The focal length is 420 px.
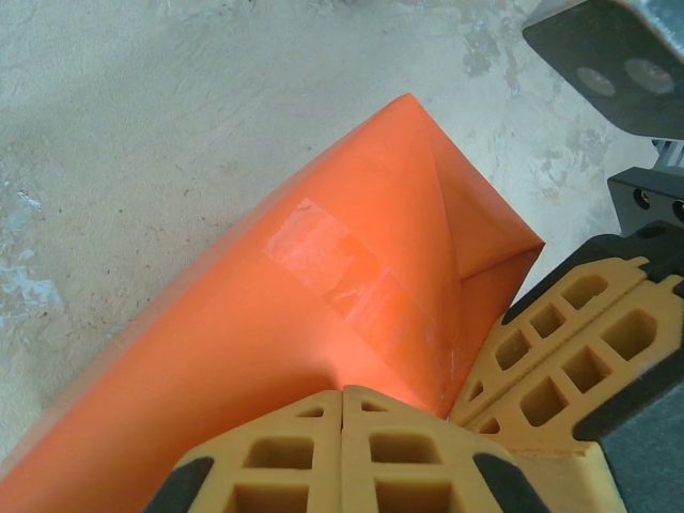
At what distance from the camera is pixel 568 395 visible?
0.087 meters

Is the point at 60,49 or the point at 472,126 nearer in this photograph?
the point at 60,49

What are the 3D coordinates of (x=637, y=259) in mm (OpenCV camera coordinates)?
(71, 1, 98)

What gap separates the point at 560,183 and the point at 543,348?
0.359 meters

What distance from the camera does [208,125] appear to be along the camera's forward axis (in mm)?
246

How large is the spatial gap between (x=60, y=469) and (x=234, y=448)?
0.100 feet

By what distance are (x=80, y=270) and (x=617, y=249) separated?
0.222 m

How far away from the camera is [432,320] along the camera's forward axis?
0.109 meters

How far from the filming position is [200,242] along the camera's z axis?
9.20 inches

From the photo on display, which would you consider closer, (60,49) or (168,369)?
(168,369)

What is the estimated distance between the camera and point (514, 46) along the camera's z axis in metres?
0.401

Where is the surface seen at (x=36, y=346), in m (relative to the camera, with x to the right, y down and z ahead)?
(-0.140, 0.043, 0.191)

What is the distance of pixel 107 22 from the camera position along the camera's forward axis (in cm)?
22.7

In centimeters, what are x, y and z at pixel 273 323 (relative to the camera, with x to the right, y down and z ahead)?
(-1.4, 1.5, 8.9)

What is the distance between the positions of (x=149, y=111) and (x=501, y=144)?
11.33 inches

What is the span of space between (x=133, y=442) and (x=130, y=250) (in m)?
0.163

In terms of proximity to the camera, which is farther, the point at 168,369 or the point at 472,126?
the point at 472,126

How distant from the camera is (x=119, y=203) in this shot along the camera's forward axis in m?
0.217

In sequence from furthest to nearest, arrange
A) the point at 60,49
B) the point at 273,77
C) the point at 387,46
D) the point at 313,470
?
the point at 387,46 > the point at 273,77 > the point at 60,49 > the point at 313,470

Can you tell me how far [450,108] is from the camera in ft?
1.133

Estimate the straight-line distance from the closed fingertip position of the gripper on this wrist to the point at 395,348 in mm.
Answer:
19

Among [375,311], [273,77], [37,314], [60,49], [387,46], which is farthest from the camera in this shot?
[387,46]

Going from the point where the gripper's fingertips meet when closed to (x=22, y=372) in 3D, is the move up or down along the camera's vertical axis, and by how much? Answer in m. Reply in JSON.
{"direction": "down", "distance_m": 0.020}

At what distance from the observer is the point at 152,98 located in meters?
0.232

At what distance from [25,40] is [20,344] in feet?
0.493

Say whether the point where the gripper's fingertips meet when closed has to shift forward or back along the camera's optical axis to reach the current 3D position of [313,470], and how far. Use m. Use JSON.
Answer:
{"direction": "back", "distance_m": 0.033}

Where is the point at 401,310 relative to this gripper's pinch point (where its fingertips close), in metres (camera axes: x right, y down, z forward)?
(0.015, -0.020, 0.011)
